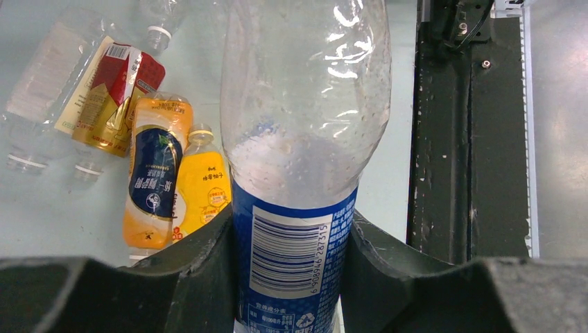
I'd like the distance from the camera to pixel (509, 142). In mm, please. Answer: 341 mm, roughly.
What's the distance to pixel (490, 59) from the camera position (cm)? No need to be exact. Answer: Estimated at 37 cm.
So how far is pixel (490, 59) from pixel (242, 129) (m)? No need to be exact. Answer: They're about 0.41 m apart.
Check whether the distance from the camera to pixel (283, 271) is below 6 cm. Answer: no
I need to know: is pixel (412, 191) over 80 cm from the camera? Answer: no
